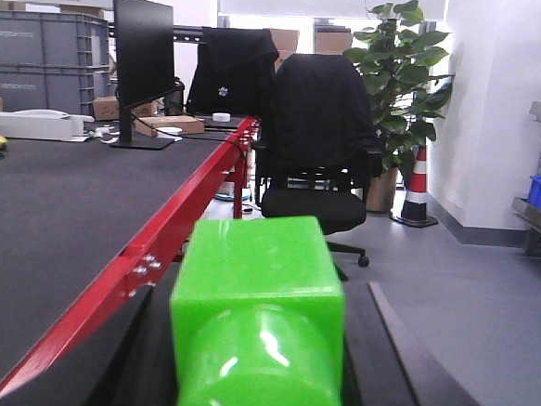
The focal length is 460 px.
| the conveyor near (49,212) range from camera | 91.3 cm |
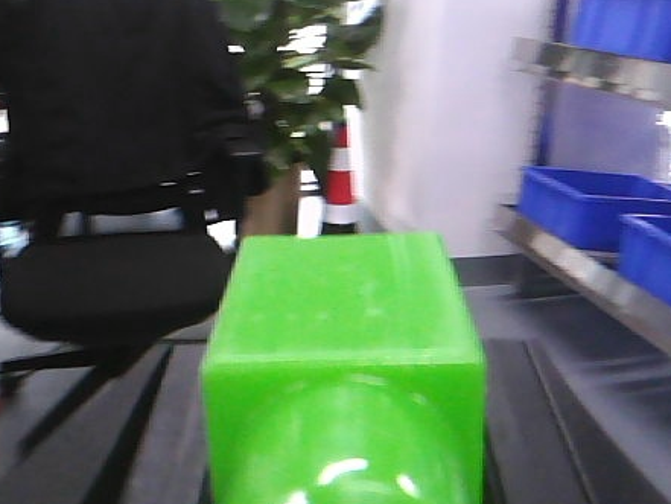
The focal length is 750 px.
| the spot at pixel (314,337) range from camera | 8.6 cm |
